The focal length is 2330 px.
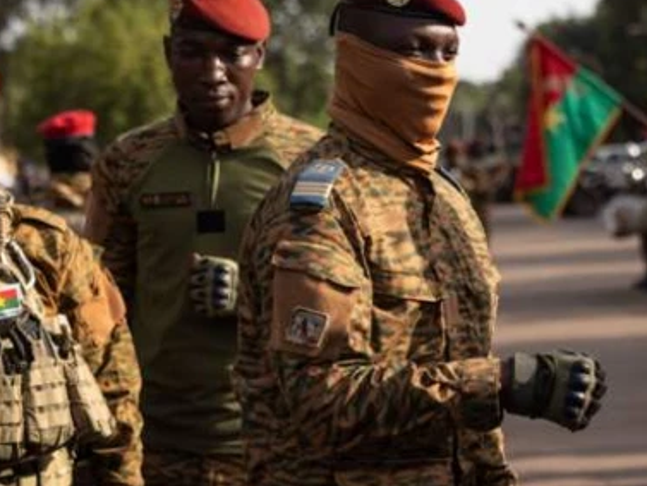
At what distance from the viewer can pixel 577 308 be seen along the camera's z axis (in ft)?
78.0

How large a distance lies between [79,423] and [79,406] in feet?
0.11

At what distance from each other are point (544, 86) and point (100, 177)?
51.8ft

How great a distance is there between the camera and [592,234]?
46452 millimetres

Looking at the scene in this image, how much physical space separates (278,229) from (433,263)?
1.06 ft

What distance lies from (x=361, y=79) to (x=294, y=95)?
53690 millimetres

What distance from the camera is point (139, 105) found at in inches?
1719

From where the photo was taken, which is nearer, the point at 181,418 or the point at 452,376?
the point at 452,376

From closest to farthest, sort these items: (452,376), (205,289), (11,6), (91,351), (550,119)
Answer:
1. (452,376)
2. (91,351)
3. (205,289)
4. (550,119)
5. (11,6)

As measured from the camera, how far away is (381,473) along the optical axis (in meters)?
4.27

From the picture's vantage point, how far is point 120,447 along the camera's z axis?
192 inches

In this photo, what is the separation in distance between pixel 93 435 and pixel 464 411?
0.90 metres

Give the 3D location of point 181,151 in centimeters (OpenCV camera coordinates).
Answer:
(-38, -24, 619)

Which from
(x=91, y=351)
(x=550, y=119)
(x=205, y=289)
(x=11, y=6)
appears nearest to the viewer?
(x=91, y=351)

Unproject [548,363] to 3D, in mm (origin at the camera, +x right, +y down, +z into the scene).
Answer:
(386, 206, 3996)

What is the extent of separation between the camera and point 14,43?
56555 millimetres

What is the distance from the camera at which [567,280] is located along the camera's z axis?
2937cm

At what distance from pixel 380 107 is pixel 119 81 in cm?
3987

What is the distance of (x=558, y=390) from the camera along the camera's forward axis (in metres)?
3.96

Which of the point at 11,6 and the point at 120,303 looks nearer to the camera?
the point at 120,303

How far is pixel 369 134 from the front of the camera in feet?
14.4

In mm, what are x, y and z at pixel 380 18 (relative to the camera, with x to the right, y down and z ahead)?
(107, -423, 4386)
